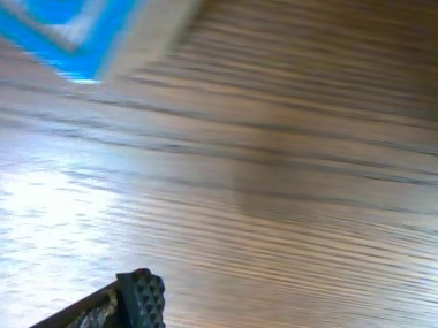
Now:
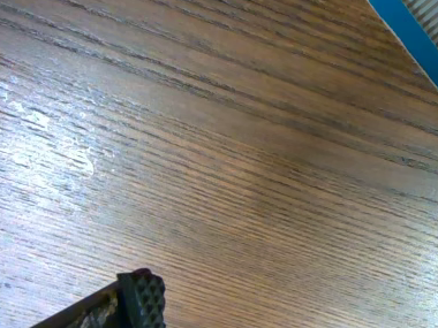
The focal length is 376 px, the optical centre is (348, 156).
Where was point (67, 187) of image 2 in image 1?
out of view
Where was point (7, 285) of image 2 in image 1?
out of view
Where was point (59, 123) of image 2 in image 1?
out of view
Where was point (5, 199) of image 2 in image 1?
out of view
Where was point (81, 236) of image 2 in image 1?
out of view
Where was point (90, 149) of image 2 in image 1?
out of view
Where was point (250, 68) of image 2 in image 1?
out of view
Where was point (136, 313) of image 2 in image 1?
on the gripper
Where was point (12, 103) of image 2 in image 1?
out of view
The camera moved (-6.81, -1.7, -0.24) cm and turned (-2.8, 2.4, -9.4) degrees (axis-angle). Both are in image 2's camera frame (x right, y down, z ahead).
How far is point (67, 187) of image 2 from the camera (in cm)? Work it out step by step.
Same point in image 1: out of view, so can't triangulate
Depth by eye ≈ 11.4 cm
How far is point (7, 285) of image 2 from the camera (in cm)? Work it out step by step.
Same point in image 1: out of view, so can't triangulate
Depth by eye ≈ 13.4 cm
